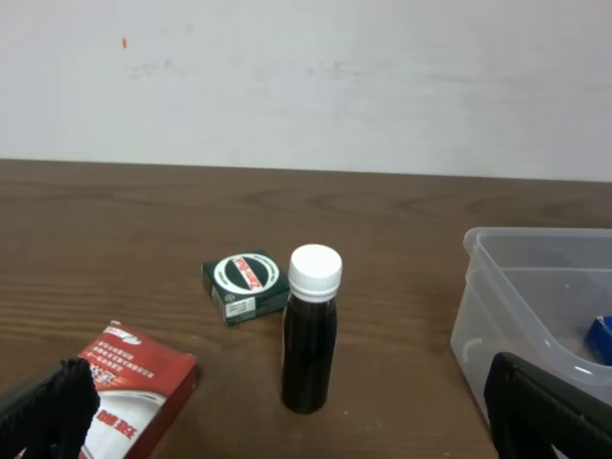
At what distance from the camera does the surface at (409,367) appear?
Answer:
Somewhere near 317 mm.
How far away from the viewer does the surface at (582,302) sit?
Answer:
Roughly 326 mm from the viewpoint.
What depth does the camera see the surface at (14,338) at?
Answer:
Estimated at 307 mm.
Depth reading at the surface at (395,212)?
Answer:
Estimated at 531 mm.
The surface at (301,212) — depth?
Answer:
About 513 mm from the camera.
Where along the depth axis is the surface at (418,421), counting from the camera?
Answer:
Estimated at 280 mm.
Can you measure the surface at (395,212) to the surface at (587,439)?
Answer:
471 mm or so.
